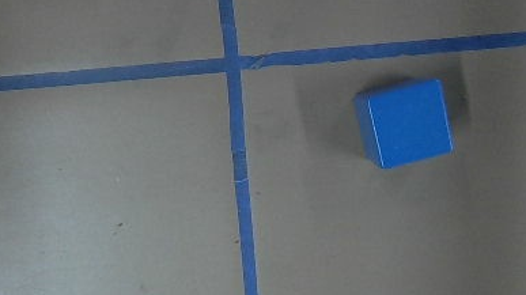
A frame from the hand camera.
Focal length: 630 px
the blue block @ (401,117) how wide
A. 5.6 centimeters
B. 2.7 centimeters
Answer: A
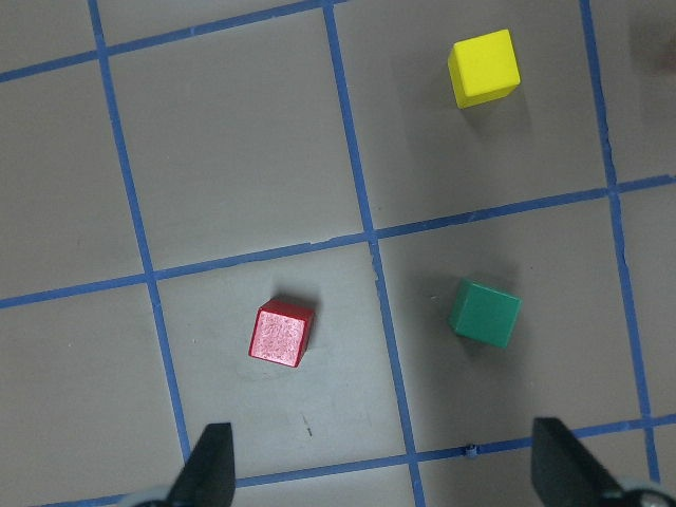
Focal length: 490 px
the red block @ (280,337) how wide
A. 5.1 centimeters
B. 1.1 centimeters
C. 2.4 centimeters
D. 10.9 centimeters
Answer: A
